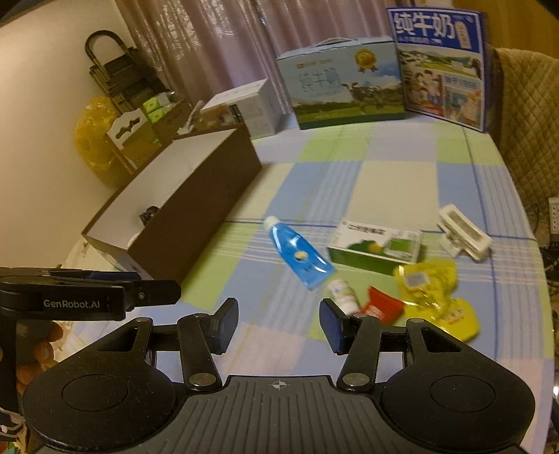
the bottle at 344,292 depth (from camera) (m)	0.271
camera depth of point 225,255 (m)	0.407
distance camera to point 161,322 (m)	0.353
